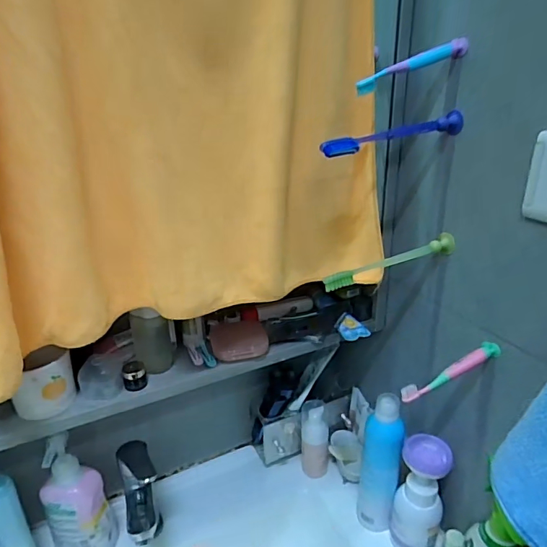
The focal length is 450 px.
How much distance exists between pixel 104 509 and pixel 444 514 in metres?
0.507

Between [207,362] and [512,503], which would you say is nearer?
[512,503]

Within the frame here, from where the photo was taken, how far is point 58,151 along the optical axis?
402mm

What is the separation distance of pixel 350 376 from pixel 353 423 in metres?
0.096

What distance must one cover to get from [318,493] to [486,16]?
726mm

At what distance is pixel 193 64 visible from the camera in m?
0.438

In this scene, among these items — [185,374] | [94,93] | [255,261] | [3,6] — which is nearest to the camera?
[3,6]

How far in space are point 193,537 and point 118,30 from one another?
2.380 feet

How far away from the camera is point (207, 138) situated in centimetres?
46.5

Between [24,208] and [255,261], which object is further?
[255,261]

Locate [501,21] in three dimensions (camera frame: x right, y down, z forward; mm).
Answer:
(232, -257, 456)

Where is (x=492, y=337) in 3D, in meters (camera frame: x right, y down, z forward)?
(0.265, 0.077, 0.542)

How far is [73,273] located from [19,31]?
0.210m

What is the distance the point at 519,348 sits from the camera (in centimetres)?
50.9

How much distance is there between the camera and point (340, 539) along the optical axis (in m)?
0.706

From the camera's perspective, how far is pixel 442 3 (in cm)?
51.3

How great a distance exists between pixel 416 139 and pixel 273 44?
0.234 m

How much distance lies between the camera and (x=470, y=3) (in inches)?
19.07

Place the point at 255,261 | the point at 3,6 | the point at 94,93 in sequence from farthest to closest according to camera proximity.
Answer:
the point at 255,261, the point at 94,93, the point at 3,6

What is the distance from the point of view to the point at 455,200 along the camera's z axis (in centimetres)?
55.1

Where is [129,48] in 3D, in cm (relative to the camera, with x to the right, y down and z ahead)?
(-12.9, -20.1, 40.0)

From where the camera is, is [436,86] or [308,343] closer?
[436,86]

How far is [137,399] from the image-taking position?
1.891ft
